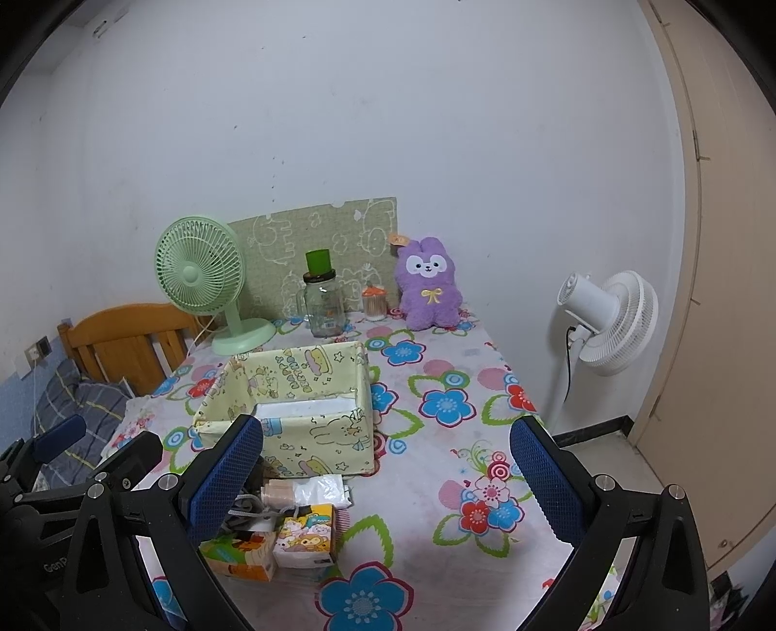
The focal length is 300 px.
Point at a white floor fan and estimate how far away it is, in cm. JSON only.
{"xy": [615, 314], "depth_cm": 57.2}
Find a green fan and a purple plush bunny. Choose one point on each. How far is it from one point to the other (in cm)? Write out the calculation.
Green fan: at (200, 266), depth ≈ 48.6 cm
Purple plush bunny: at (432, 299), depth ≈ 62.0 cm
Offset across the image ≈ 45.8 cm
Depth offset = 62.0 - 48.6 = 13.4 cm
Straight-line distance = √(offset across the image² + depth offset²) = √(45.8² + 13.4²) = 47.7 cm
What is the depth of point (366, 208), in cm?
67.2
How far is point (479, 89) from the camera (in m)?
0.528
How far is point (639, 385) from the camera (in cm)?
94.4
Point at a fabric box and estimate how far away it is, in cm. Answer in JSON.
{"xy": [311, 395], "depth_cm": 42.4}
